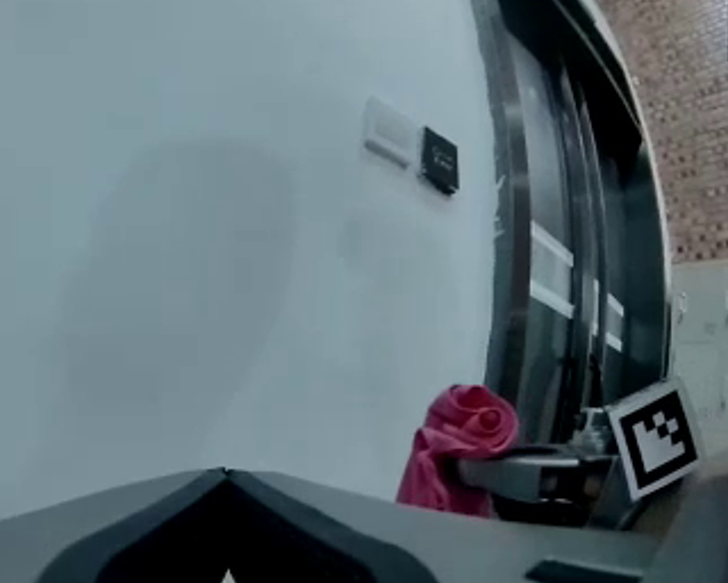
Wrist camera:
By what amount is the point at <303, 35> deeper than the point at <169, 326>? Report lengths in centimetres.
13.3 centimeters
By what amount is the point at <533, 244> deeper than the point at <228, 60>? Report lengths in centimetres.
80.3 centimeters
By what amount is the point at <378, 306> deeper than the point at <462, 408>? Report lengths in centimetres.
17.2 centimeters
